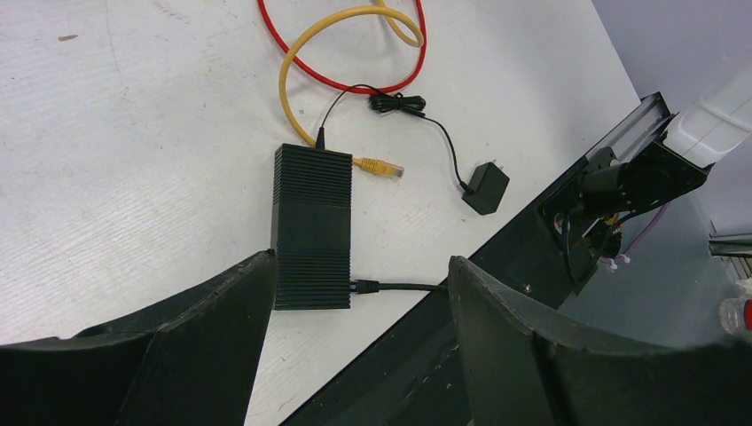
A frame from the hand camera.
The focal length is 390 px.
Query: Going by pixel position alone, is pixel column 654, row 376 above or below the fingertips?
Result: below
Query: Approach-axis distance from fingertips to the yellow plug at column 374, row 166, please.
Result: 20.0 centimeters
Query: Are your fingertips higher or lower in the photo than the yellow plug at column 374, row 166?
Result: lower
